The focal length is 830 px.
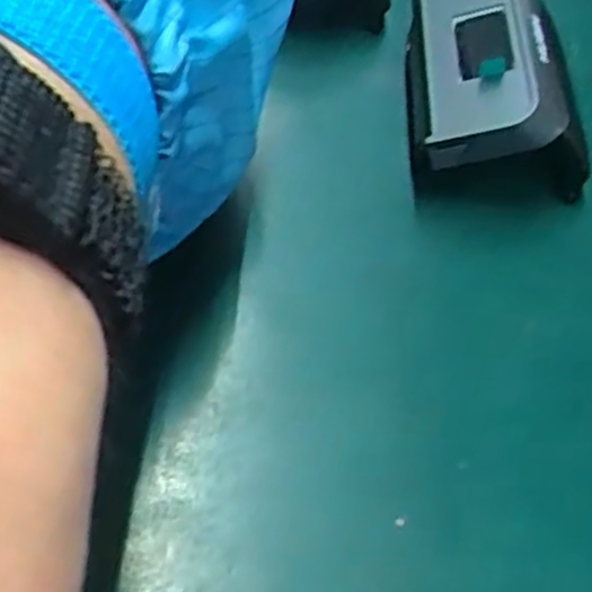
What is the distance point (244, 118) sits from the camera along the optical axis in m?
0.168

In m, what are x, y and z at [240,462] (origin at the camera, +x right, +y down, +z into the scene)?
(-0.011, 0.034, 0.168)

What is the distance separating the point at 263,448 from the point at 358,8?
6.02 inches

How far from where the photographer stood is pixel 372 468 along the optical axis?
6.80 inches

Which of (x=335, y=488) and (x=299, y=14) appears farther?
(x=299, y=14)

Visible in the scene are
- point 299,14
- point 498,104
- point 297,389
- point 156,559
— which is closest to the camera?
point 156,559

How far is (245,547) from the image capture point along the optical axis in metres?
0.158

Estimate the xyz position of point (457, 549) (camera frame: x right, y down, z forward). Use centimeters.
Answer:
(3.2, 5.0, 16.4)

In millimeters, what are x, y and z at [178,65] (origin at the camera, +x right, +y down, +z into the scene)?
(-19, -37, 133)

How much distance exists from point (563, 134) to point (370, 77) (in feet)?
0.206

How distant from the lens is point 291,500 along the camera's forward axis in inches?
6.49

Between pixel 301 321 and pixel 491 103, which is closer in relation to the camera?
pixel 301 321

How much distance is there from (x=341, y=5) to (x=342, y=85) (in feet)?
0.105

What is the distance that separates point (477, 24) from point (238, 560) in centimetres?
16.4

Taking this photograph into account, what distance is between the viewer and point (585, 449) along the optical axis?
7.12 inches

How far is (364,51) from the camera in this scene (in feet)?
0.846

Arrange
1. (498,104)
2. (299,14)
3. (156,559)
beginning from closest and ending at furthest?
1. (156,559)
2. (498,104)
3. (299,14)

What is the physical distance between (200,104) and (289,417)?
68mm

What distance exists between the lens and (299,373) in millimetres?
183

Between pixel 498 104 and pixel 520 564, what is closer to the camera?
pixel 520 564

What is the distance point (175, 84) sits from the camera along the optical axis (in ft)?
0.434

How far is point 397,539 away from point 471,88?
12.1 cm

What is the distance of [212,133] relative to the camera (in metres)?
0.153
